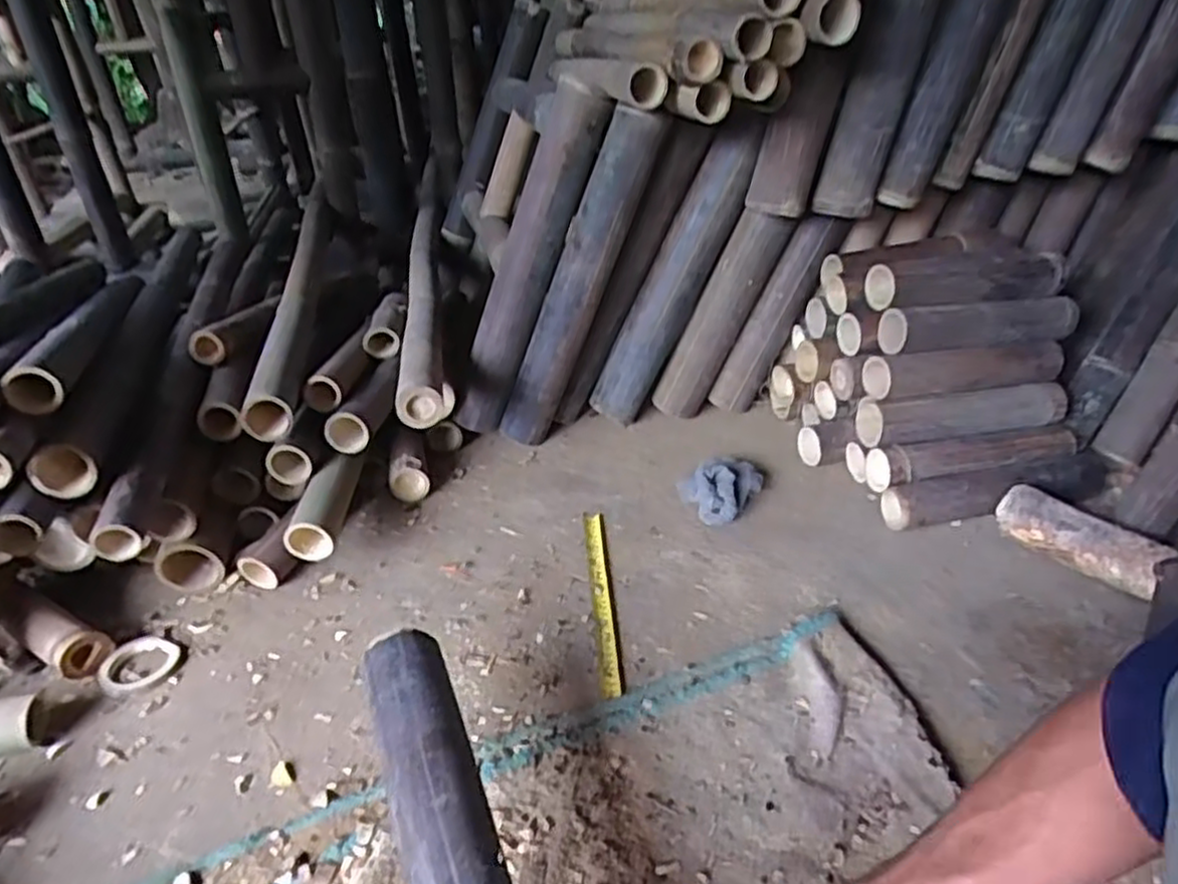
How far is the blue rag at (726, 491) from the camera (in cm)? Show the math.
Opposite edges: (699, 518), (757, 466)
True size ≈ 10.4 cm
Size in the image = √((757 - 699)² + (518 - 466)²) = 78 px
Focal length ≈ 770 px
Distance = focal length · true size / size in the image = 770 · 10.4 / 78 = 102.7 cm
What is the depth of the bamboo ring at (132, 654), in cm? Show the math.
Opposite edges: (98, 685), (179, 645)
True size ≈ 9.7 cm
Size in the image = √((179 - 98)² + (685 - 645)²) = 90 px
Distance = focal length · true size / size in the image = 770 · 9.7 / 90 = 83.0 cm
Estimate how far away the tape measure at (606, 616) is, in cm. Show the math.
Opposite edges: (594, 514), (613, 698)
True size ≈ 21.5 cm
Size in the image = √((613 - 594)² + (698 - 514)²) = 185 px
Distance = focal length · true size / size in the image = 770 · 21.5 / 185 = 89.5 cm
